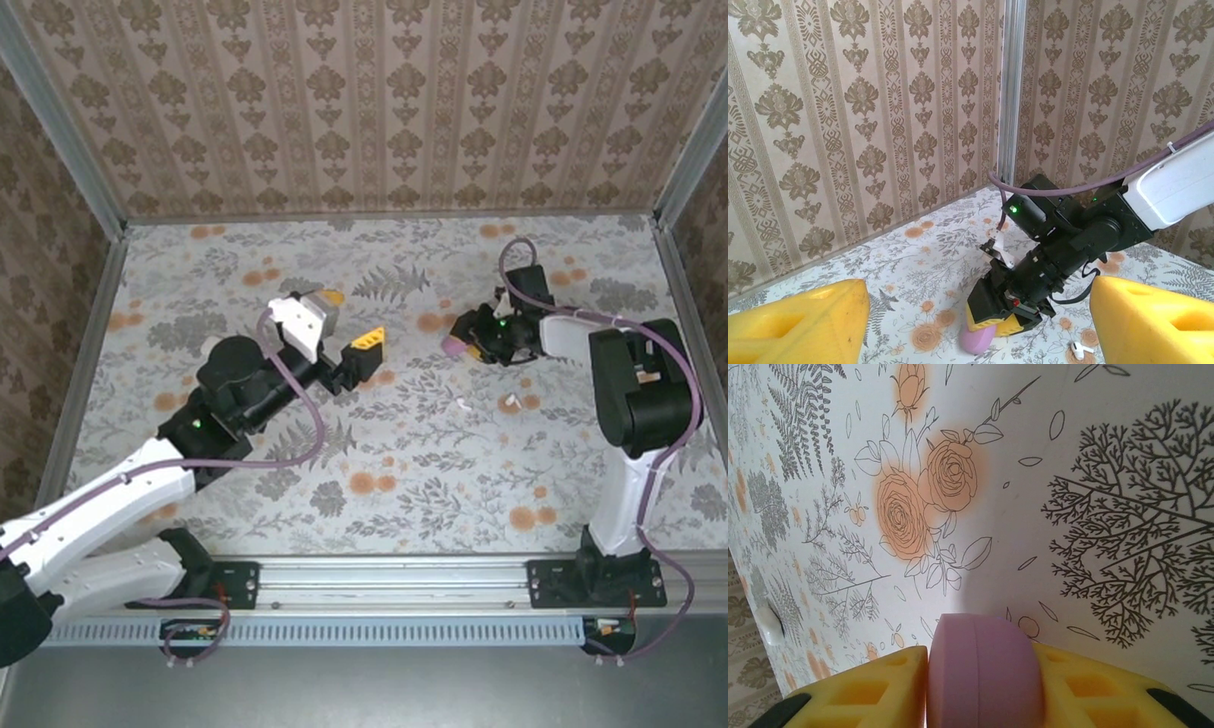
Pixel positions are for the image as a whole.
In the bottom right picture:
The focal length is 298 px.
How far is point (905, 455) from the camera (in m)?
0.126
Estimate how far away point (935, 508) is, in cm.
12.2
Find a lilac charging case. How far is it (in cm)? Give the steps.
Location: (982, 671)
Edge pixels: (929, 670), (1039, 670)
Apparent size = 1039 - 929 = 110 px
Physical size ≈ 2.8 cm
Distance = focal length · physical size / apparent size = 298 · 2.8 / 110 = 7.6 cm
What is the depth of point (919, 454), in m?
0.120
